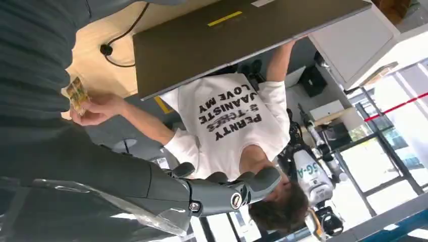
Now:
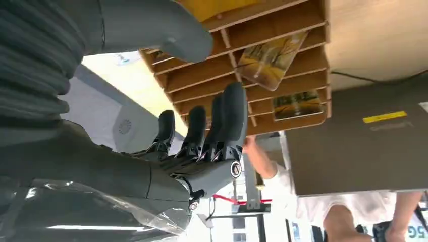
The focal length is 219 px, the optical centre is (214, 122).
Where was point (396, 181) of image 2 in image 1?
[232, 56]
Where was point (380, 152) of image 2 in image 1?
[220, 41]
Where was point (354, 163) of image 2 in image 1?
[197, 55]
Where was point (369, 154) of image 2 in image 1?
[210, 45]
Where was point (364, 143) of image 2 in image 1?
[206, 39]
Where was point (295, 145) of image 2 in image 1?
[142, 60]
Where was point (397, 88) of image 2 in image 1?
out of view
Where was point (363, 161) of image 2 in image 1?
[205, 51]
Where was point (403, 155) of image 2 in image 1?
[238, 37]
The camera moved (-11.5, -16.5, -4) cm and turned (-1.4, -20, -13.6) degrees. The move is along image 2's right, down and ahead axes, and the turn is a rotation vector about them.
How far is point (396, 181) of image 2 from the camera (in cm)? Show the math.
Match in image 1: (232, 56)
Lens distortion: small
Corrected for the turn = (232, 56) rotated by (1.4, 20, 13.6) degrees = (333, 59)
Parallax in y = 59 − 181 = -122 px
Pixels from centre = 59 − 122 = -63 px
Depth = (focal length × move down − pixels from centre × move ahead) / parallax = (219 × (-16.5) − (-63) × (-4)) / (-122) = (-3613.5 − 252) / (-122) = -3865.5 / (-122) = 31.7 cm
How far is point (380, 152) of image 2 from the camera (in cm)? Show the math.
Match in image 1: (220, 41)
Lens distortion: small
Corrected for the turn = (220, 41) rotated by (1.4, 20, 13.6) degrees = (323, 41)
Parallax in y = 41 − 152 = -111 px
Pixels from centre = 41 − 122 = -81 px
Depth = (focal length × move down − pixels from centre × move ahead) / parallax = (219 × (-16.5) − (-81) × (-4)) / (-111) = (-3613.5 − 324) / (-111) = -3937.5 / (-111) = 35.5 cm
